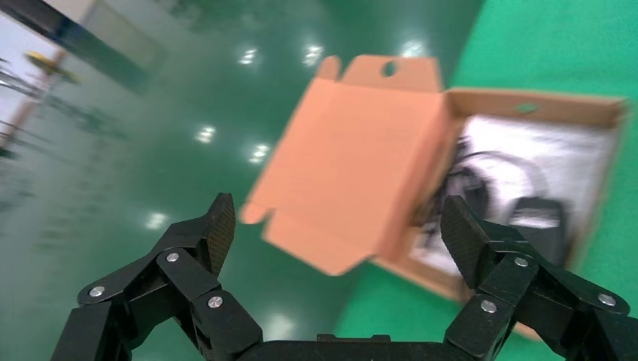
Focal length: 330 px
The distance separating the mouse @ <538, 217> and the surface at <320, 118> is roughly 0.332 metres.
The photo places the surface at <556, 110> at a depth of 0.352 metres.
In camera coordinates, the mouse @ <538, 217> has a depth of 0.333 metres.
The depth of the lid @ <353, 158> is 0.468 metres.
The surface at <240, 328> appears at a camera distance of 0.078 metres.
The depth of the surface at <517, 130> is 0.389 metres.
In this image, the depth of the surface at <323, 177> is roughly 0.483 metres.
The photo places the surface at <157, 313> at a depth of 0.104 metres.
